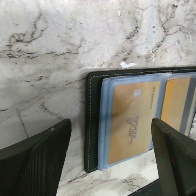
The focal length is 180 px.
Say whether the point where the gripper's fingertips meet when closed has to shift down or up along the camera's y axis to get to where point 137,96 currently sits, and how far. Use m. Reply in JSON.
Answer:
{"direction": "up", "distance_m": 0.022}

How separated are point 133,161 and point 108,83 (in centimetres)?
11.6

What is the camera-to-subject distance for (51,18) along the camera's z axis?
0.123m

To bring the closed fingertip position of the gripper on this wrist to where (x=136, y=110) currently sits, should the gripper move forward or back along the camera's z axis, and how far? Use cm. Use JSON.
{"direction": "forward", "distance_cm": 2.2}

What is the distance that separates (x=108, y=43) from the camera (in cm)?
14.6

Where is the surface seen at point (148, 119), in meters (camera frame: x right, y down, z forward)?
(0.054, 0.023, 0.183)

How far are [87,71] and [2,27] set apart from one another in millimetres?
63

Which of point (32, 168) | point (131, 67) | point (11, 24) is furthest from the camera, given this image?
point (131, 67)

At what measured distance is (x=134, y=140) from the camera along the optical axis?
0.604ft

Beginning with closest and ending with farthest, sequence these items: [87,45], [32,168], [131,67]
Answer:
[32,168] → [87,45] → [131,67]

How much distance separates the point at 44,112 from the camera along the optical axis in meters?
0.143

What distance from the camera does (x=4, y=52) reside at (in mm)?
119

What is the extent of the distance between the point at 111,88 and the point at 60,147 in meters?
0.061

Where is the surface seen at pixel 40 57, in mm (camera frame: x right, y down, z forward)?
(-39, -28, 129)

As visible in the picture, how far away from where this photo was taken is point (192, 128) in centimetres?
24.9

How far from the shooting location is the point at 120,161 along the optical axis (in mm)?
187

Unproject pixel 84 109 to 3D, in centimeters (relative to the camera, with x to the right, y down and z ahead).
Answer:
(-1.1, 1.0, 15.8)

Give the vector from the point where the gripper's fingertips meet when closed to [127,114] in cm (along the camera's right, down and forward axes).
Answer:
(1.7, -0.5, 1.9)

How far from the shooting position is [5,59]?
0.396ft

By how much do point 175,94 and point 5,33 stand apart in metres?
0.165

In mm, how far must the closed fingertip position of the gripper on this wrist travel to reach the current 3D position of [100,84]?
33

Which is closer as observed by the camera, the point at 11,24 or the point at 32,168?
the point at 32,168

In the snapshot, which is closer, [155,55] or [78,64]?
[78,64]

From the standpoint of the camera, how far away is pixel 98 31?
0.139m

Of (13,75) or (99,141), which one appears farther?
(99,141)

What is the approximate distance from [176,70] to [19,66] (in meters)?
0.150

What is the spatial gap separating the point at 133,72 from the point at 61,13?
0.253 feet
